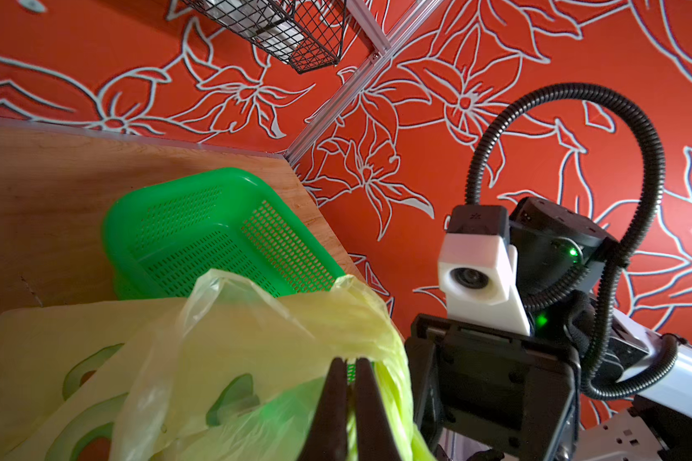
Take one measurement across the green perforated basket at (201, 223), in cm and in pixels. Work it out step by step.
True size ≈ 27.4 cm
Opposite edges: (102, 235), (308, 231)
Size in pixels = √((308 - 102)² + (235 - 231)²) = 206 px
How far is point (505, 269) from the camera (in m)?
0.135
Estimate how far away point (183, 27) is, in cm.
39.5
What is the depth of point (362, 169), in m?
0.791
